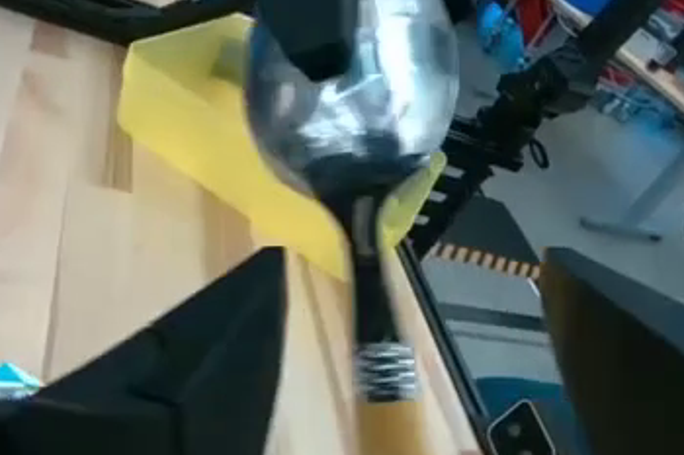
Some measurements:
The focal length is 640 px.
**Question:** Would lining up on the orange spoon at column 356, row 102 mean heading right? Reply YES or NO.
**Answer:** NO

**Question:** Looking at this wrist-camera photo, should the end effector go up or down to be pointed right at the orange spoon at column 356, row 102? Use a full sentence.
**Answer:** As shown by the wrist cam, the gripper reaches the orange spoon at column 356, row 102 in aim by moving up.

